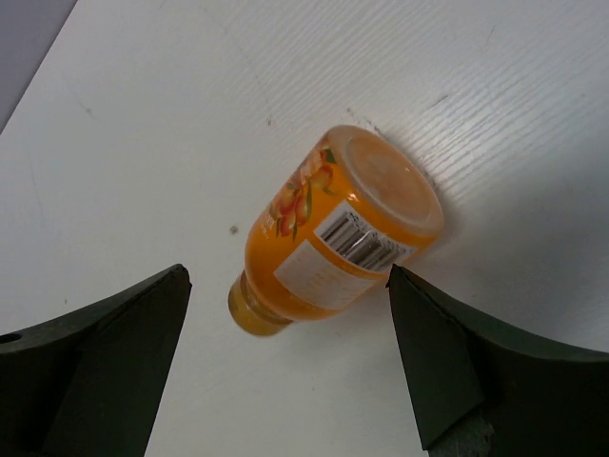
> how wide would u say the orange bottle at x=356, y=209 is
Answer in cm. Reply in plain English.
I'd put it at 5 centimeters.
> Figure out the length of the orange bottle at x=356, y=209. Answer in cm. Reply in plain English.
I'd say 11 centimeters.
